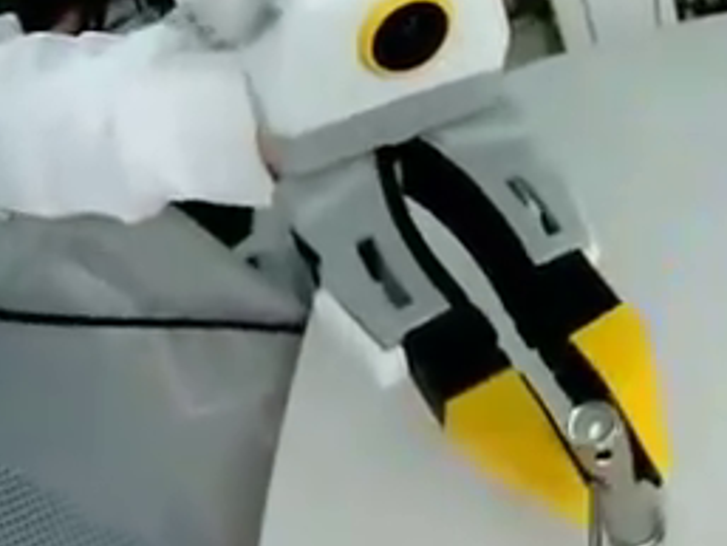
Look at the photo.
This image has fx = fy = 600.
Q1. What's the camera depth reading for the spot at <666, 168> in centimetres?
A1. 30.0 centimeters

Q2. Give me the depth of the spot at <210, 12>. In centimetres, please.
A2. 16.0 centimeters

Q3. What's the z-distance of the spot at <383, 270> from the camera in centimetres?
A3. 16.7 centimeters

